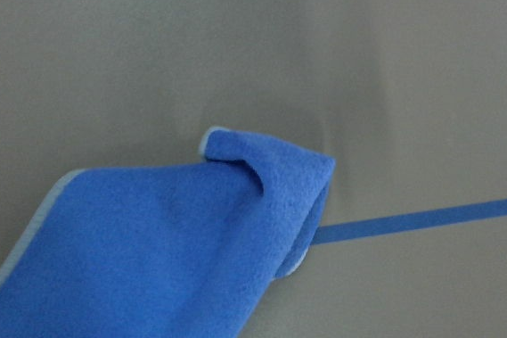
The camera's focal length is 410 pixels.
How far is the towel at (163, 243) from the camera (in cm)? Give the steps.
True size: about 15.5 cm
Edges: (17, 243), (308, 243)
Size in the image = 308 - 17 = 291 px
Distance = focal length * true size / size in the image = 410 * 15.5 / 291 = 21.8 cm
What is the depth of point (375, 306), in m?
0.24
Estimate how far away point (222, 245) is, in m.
0.21
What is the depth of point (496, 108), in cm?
25.2
